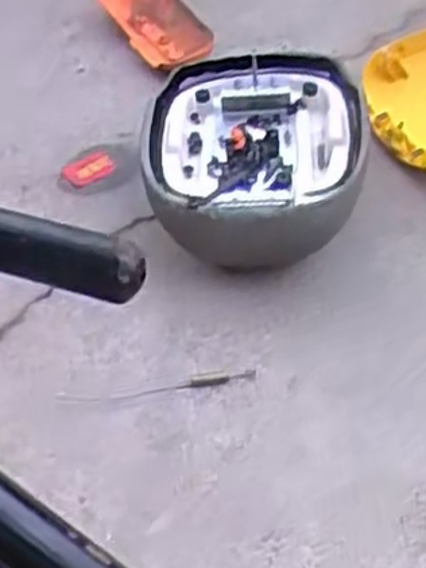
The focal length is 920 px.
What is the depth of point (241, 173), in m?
1.140
